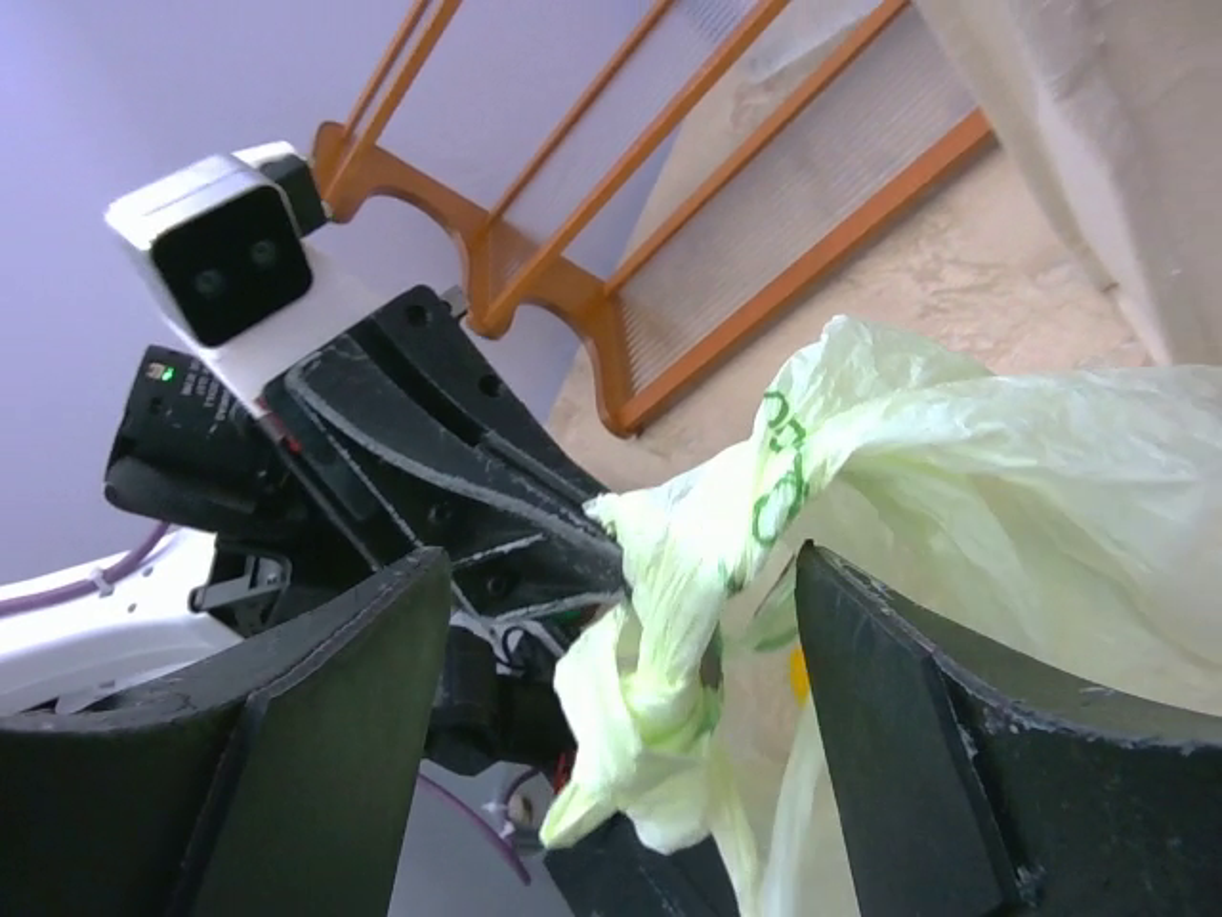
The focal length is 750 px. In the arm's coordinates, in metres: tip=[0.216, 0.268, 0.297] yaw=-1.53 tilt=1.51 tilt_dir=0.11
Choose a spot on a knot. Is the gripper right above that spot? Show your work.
Knot: pixel (669, 669)
Where the gripper would land: (1153, 767)
Error right in the image ≈ -0.015 m
Error up in the image ≈ -0.012 m (measured in the arm's xy plane; from this camera angle, the point appears above the landing spot)
Image right, in the arm's axes = (cos(yaw), sin(yaw)) = (cos(-1.53), sin(-1.53)) = (0.041, -0.999)
Image up, in the arm's axes = (-sin(yaw), cos(yaw)) = (0.999, 0.041)
Move = error right · image right + error up · image up = -0.015 · (0.041, -0.999) + (-0.012) · (0.999, 0.041) = (-0.013, 0.014) m
Goal = tip + move = (0.216, 0.268) + (-0.013, 0.014) = (0.203, 0.282) m
Length of the move = √((-0.013)² + 0.014²) = 0.019 m
Lined up (within 0.02 m)? 0.019 < 0.02, so yes
